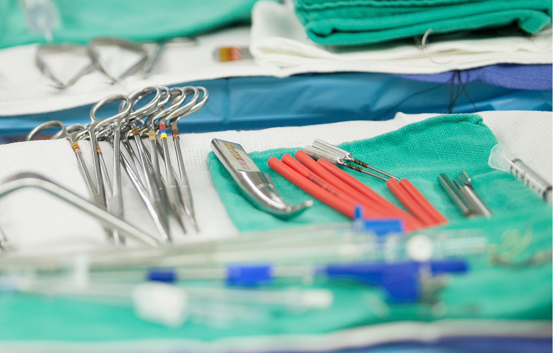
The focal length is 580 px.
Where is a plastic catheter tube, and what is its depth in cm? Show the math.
Position in the image: (313, 188)
Opposite edges: (268, 160), (370, 216)
Span in pixels = √((370 - 268)² + (216 - 160)²) = 116 px
True span ≈ 9.3 cm
Depth = focal length · true span / span in pixels = 580 · 9.3 / 116 = 46.5 cm
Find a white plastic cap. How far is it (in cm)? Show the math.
Position in the image: (160, 303)
Opposite edges: (132, 293), (186, 312)
Span in pixels = √((186 - 132)² + (312 - 293)²) = 57 px
True span ≈ 3.2 cm
Depth = focal length · true span / span in pixels = 580 · 3.2 / 57 = 32.6 cm
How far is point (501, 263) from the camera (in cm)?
33.5
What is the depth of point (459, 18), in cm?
66.2
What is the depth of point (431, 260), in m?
0.330
